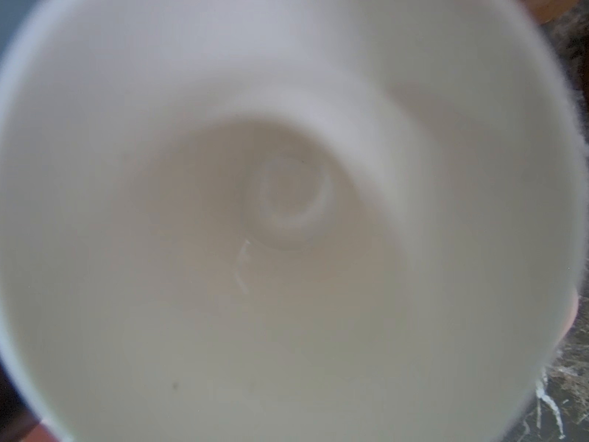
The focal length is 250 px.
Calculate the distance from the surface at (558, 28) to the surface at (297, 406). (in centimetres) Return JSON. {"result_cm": 23.2}
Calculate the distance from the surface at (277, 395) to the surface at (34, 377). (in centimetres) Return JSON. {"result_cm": 5.2}
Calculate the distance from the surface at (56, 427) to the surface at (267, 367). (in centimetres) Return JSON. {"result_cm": 4.5}
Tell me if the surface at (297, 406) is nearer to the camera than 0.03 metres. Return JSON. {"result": false}
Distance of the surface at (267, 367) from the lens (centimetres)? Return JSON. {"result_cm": 7.2}
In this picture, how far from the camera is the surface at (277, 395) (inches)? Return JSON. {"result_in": 2.7}
